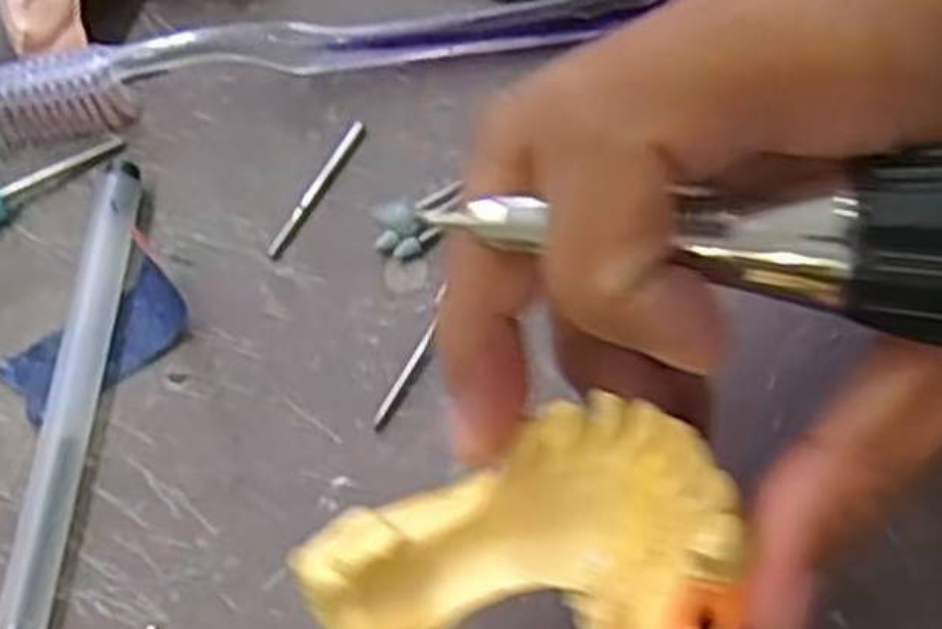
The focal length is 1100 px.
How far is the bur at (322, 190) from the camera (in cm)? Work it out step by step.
Edge pixels: (362, 123), (269, 260)
True span ≈ 4.1 cm
Span in the image = √((362 − 269)² + (260 − 123)²) = 166 px
Distance = focal length × true span / span in the image = 1100 × 4.1 / 166 = 27.2 cm
